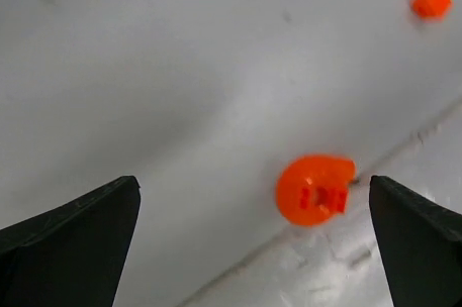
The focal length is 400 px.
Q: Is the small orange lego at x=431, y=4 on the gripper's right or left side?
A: right
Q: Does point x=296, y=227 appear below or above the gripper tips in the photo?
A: below
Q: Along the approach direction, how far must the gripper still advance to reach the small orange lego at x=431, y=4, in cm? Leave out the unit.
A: 13.3
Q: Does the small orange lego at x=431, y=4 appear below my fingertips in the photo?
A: no
